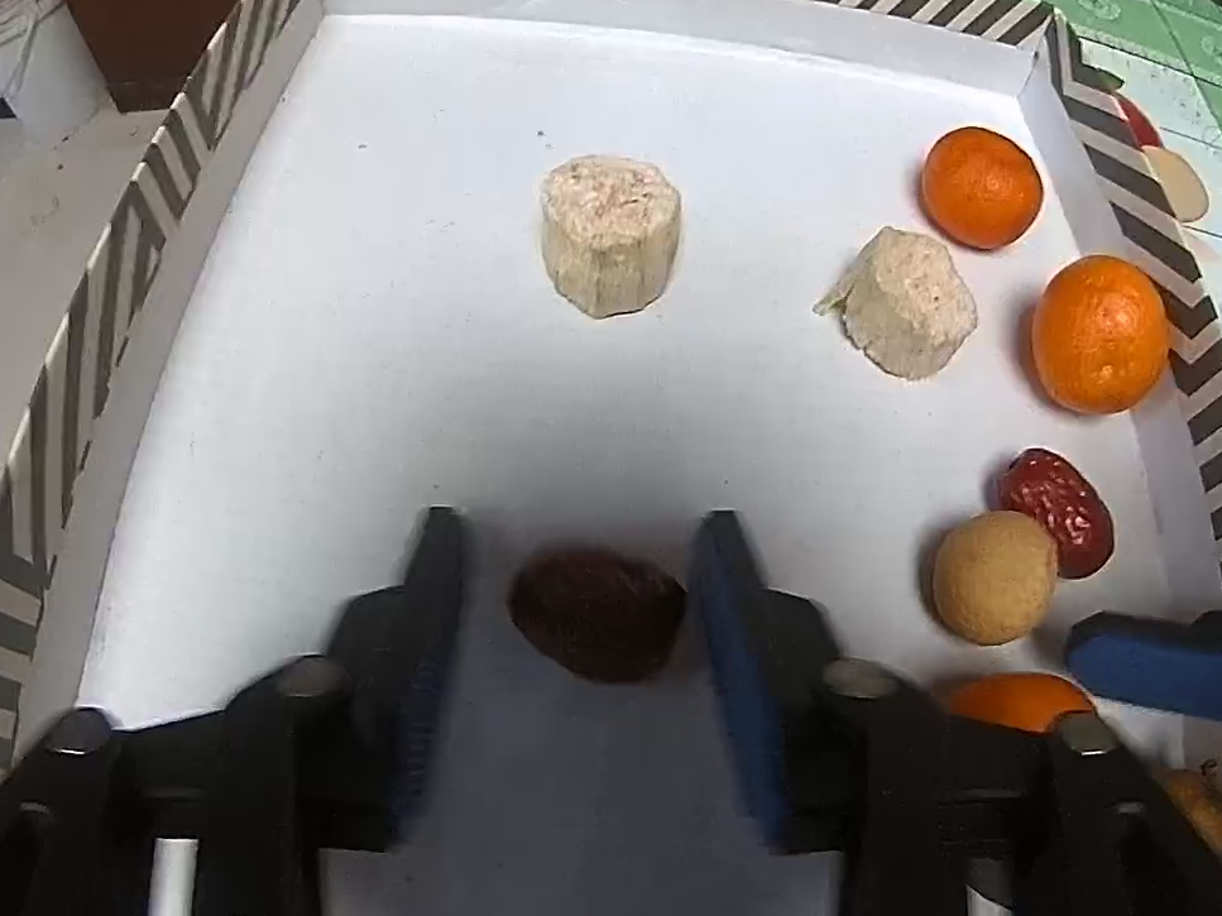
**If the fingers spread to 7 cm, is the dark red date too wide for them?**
no

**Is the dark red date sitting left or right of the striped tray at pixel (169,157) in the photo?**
right

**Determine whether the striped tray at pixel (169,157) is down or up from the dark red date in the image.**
up

